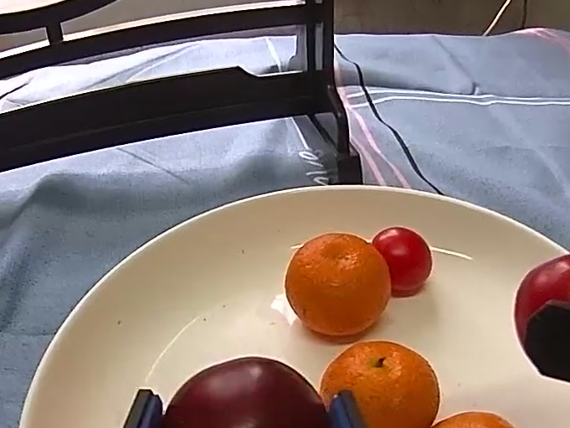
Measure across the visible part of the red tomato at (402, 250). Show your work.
Actual span: about 3.1 cm
Endpoints: (393, 227), (418, 288)
Apparent span = sqrt((418 - 393)^2 + (288 - 227)^2) = 66 px
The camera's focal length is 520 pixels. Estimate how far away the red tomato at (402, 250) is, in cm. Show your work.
Distance = focal length * actual span / apparent span = 520 * 3.1 / 66 = 24.4 cm
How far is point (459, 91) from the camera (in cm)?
43.0
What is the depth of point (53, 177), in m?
0.348
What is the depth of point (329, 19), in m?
0.300
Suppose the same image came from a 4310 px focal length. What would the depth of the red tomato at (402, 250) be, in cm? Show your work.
Distance = focal length * actual span / apparent span = 4310 * 3.1 / 66 = 202.4 cm
